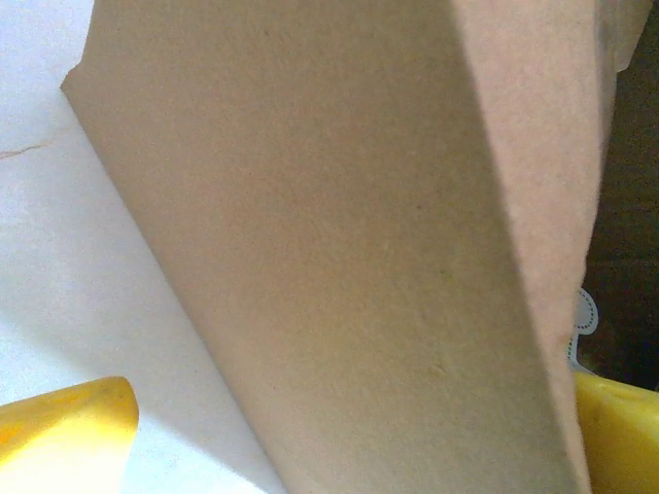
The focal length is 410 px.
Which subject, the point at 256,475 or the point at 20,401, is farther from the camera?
the point at 256,475

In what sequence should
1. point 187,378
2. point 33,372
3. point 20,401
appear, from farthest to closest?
1. point 187,378
2. point 33,372
3. point 20,401

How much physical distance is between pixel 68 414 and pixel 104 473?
19mm

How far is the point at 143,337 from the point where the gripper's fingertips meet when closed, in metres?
0.103

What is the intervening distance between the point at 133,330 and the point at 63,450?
0.094 meters

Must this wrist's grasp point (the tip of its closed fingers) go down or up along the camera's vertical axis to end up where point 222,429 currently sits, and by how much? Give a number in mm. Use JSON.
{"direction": "down", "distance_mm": 47}

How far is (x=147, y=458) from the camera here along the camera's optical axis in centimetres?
16.0

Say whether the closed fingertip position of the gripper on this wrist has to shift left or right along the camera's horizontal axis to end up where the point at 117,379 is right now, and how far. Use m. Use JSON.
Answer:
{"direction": "left", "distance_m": 0.049}

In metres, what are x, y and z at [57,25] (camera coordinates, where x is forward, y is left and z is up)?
(0.151, 0.103, 0.083)

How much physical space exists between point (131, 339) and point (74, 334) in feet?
0.065

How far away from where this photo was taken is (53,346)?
0.144m

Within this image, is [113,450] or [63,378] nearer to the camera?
[113,450]

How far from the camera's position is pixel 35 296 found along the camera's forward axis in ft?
0.464

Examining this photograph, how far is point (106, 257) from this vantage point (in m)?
0.156

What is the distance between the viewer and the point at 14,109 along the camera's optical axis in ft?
0.464

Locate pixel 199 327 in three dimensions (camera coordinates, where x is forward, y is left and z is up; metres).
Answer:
(0.169, 0.055, -0.034)

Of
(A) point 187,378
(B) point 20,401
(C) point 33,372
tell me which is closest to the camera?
(B) point 20,401

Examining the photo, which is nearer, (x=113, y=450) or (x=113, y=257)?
(x=113, y=450)

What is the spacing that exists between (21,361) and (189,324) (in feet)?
0.194

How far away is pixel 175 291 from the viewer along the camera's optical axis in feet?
0.557

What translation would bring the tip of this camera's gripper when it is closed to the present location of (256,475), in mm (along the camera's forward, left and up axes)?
(95, 36, -73)

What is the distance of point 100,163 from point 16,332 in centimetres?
6.8

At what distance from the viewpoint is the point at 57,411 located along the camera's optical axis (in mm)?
75

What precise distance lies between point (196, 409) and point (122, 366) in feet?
0.121

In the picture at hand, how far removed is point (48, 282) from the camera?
144 millimetres

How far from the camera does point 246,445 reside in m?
0.187

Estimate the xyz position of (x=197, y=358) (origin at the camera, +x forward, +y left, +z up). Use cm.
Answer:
(17.5, 5.8, -4.9)
